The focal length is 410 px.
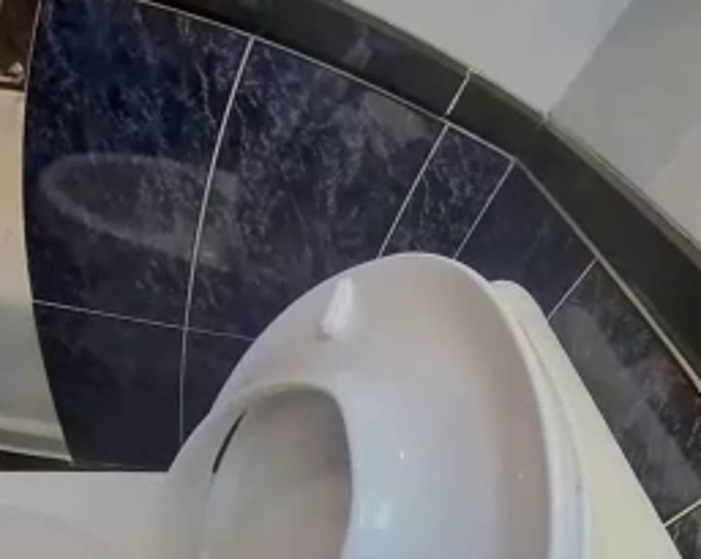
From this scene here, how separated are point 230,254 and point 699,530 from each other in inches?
23.47

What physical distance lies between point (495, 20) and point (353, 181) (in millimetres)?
247

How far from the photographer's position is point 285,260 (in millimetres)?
599

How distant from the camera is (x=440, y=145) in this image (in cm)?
51.0

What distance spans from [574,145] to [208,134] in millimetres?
402

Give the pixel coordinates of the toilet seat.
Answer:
(448, 369)

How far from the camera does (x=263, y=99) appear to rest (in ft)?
1.552

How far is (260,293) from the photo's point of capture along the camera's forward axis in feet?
2.059

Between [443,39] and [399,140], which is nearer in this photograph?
[443,39]

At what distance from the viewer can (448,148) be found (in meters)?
0.512

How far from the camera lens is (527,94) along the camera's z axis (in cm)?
46.6

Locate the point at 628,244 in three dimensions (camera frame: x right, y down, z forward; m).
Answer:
(0.230, -0.040, 0.300)

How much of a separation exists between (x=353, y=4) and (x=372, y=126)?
134 millimetres

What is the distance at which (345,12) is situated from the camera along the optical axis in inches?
16.55

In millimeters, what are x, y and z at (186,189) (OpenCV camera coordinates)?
(-197, -108, 530)

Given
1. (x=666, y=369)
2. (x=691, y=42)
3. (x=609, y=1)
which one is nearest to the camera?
(x=666, y=369)

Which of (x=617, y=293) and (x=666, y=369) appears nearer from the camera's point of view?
(x=666, y=369)

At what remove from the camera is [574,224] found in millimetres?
378
